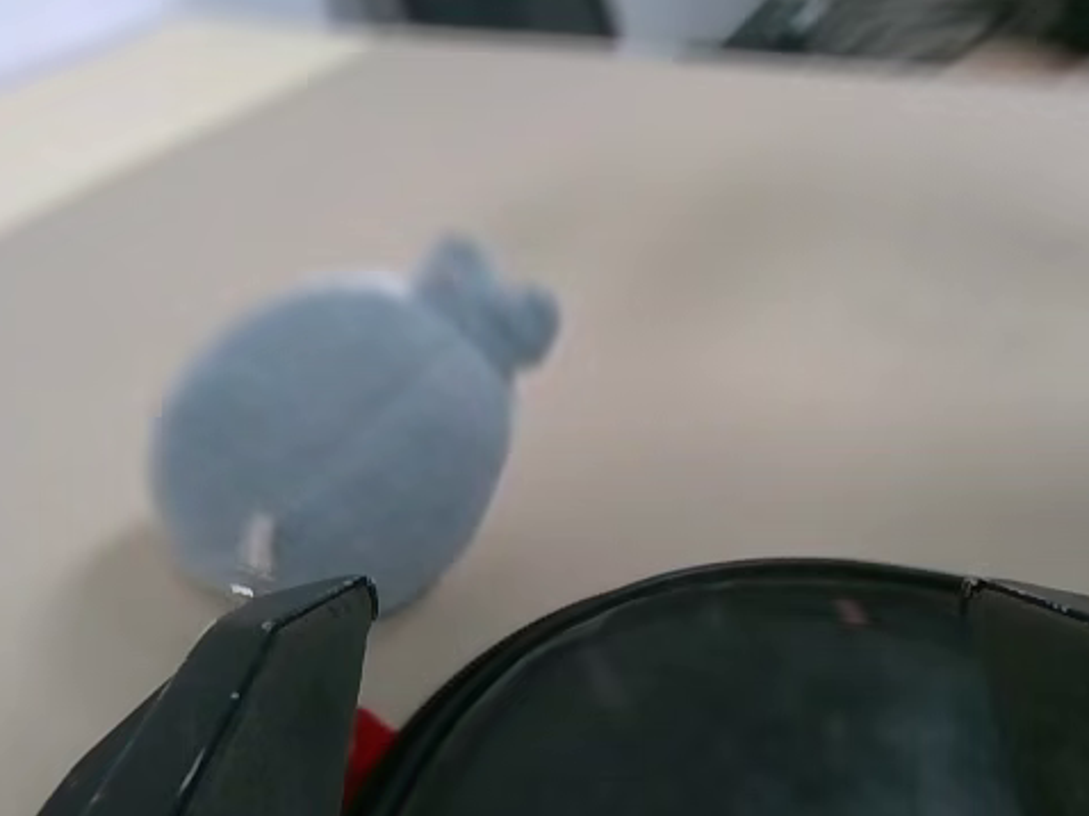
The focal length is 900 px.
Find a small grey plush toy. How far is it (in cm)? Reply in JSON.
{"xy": [333, 441], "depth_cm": 19.3}
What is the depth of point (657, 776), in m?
0.180
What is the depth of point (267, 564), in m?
0.194
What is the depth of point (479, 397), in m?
0.202
